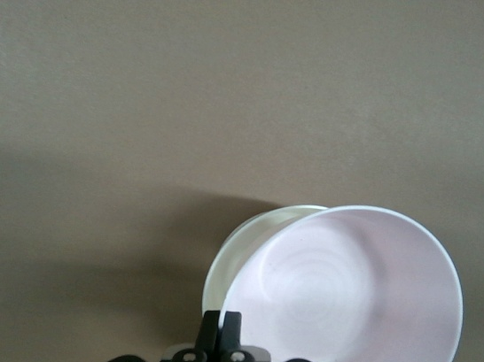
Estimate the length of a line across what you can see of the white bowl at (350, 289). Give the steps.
Real size ≈ 12.6 cm
Opposite edges: (228, 248), (460, 336)
Apparent size = sqrt((460 - 228)^2 + (336 - 248)^2) = 248 px
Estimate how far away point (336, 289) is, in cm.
19.6
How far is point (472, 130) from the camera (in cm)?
24.9
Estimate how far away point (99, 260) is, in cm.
22.2
